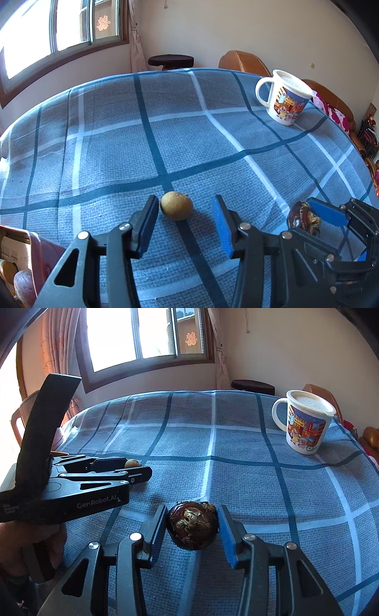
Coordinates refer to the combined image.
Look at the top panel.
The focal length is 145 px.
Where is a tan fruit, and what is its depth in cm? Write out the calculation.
Position in the image: (176, 205)
Edges: (160, 208), (192, 203)
Apparent size = sqrt((192 - 160)^2 + (208 - 203)^2) = 32 px
Real size ≈ 2.6 cm
Distance from the camera = focal length * real size / apparent size = 145 * 2.6 / 32 = 11.8 cm
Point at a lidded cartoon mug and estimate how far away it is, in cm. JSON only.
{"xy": [285, 99], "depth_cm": 20.8}
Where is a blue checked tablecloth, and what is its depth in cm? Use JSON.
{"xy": [118, 141], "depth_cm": 18.0}
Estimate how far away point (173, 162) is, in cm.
16.5
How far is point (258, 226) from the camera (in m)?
0.118
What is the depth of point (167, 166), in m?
0.162
